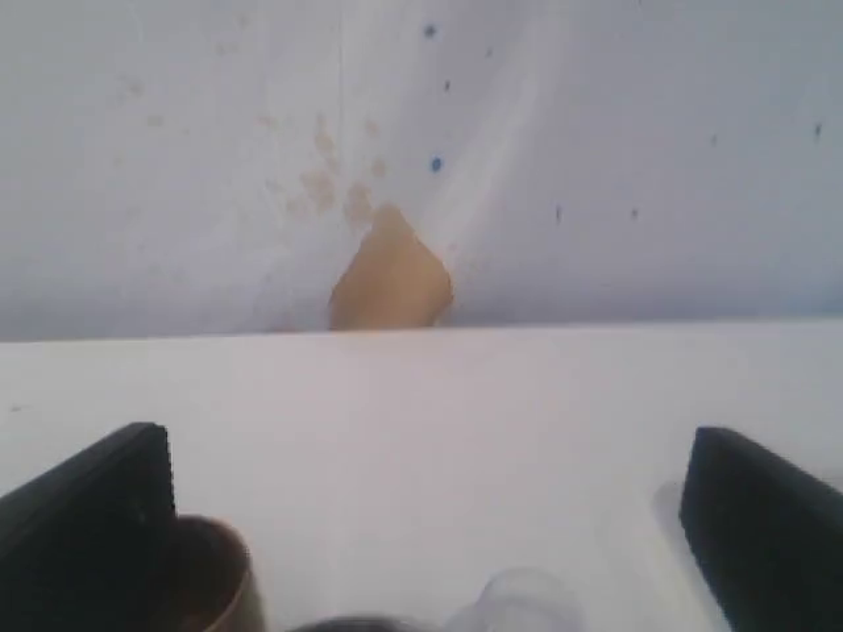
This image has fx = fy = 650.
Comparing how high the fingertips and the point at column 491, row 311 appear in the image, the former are lower.
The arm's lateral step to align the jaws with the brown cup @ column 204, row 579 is 8.9cm left.
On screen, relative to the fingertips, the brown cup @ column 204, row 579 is lower.
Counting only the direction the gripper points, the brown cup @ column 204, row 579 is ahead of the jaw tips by 10.6cm.
